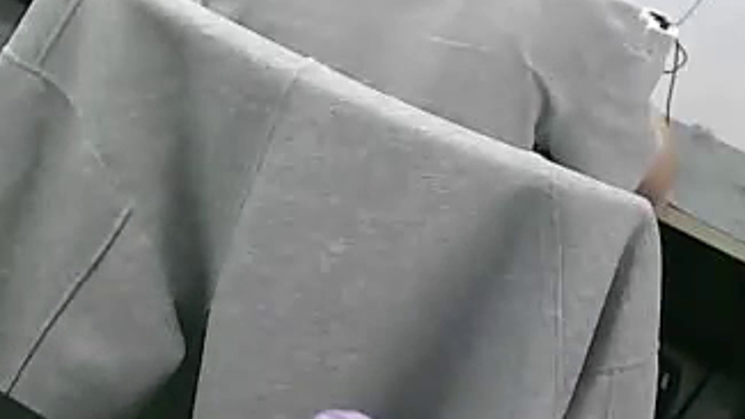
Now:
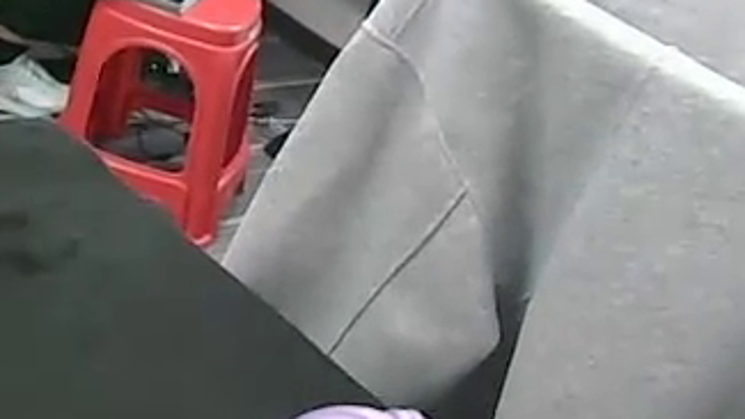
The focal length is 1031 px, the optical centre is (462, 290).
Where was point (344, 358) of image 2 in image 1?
[25, 393]
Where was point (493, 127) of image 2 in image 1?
[152, 145]
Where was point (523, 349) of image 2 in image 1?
[209, 358]
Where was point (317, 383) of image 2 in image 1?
out of view
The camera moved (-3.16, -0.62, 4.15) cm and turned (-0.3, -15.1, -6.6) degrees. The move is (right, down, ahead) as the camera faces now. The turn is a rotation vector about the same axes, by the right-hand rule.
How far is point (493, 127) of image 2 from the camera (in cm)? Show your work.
In image 1: (152, 145)
Lens distortion: small
Corrected for the turn = (152, 145) rotated by (0.3, 15.1, 6.6) degrees = (450, 127)
Disparity in x = 450 - 493 = -43 px
Pixels from centre = 450 - 462 = -12 px
Depth = (focal length * move right - pixels from centre * move ahead) / disparity = (1031 * (-3.16) - (-12) * 4.15) / (-43) = (-3257.96 - (-49.8)) / (-43) = -3208.16 / (-43) = 74.6 cm
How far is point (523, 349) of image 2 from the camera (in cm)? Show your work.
In image 1: (209, 358)
Lens distortion: small
Corrected for the turn = (209, 358) rotated by (0.3, 15.1, 6.6) degrees = (479, 337)
Disparity in x = 479 - 523 = -44 px
Pixels from centre = 479 - 462 = 17 px
Depth = (focal length * move right - pixels from centre * move ahead) / disparity = (1031 * (-3.16) - 17 * 4.15) / (-44) = (-3257.96 - 70.55) / (-44) = -3328.51 / (-44) = 75.6 cm
